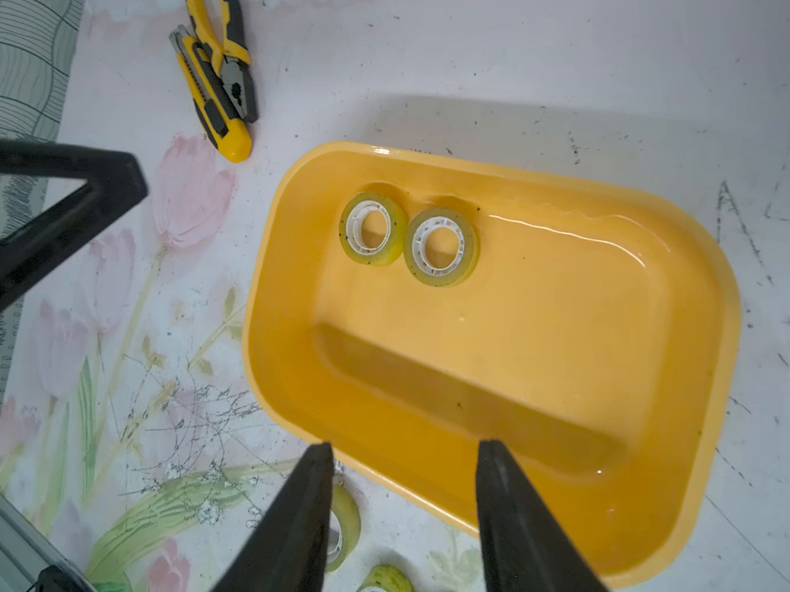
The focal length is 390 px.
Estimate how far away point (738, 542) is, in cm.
19.8
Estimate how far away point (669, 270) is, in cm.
21.1
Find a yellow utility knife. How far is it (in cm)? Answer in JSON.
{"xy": [224, 128], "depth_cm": 34.4}
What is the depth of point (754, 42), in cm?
21.5
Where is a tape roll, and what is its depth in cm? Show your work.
Position in the image: (380, 255)
Opposite edges: (339, 224), (404, 233)
Size in the image = sqrt((404 - 339)^2 + (233 - 224)^2) = 66 px
Actual size: about 4.9 cm
Depth = focal length * actual size / size in the image = 390 * 4.9 / 66 = 29.0 cm
